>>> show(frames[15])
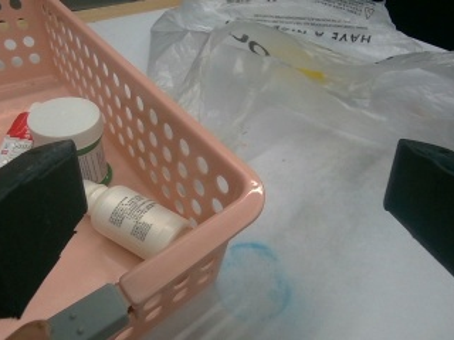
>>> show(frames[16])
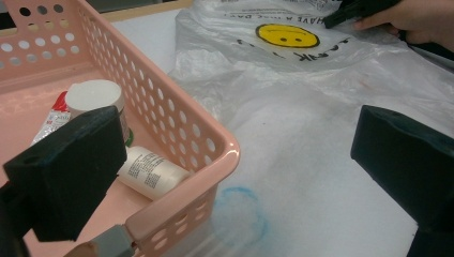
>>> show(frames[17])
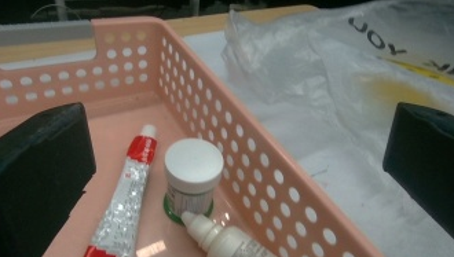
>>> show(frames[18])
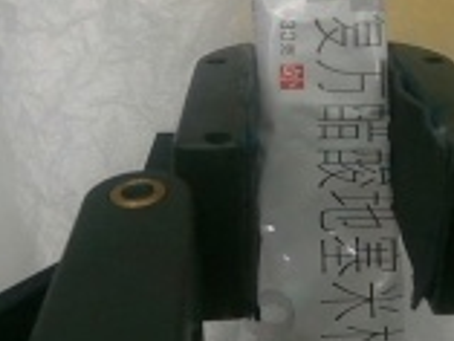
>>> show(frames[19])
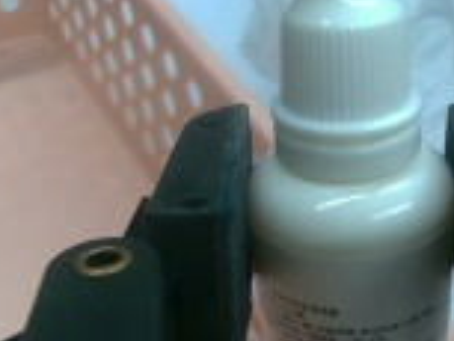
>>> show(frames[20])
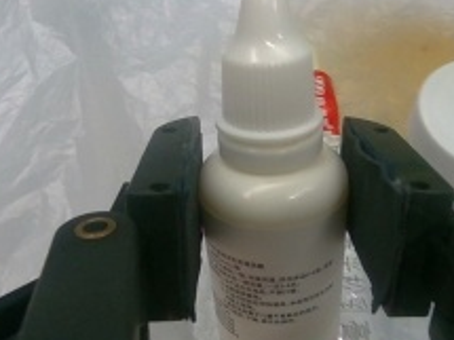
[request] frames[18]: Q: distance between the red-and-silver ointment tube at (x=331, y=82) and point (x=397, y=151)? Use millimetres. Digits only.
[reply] 15
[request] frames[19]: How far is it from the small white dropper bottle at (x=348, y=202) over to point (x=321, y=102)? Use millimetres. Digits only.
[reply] 15
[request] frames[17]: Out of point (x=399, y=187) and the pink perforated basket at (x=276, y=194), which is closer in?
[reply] pink perforated basket at (x=276, y=194)
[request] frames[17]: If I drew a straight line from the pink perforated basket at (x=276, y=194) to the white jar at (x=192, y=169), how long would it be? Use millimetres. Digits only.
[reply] 57
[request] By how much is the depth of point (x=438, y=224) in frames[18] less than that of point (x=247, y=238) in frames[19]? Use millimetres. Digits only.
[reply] 21
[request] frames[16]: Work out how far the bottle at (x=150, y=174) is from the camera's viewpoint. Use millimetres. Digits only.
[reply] 164
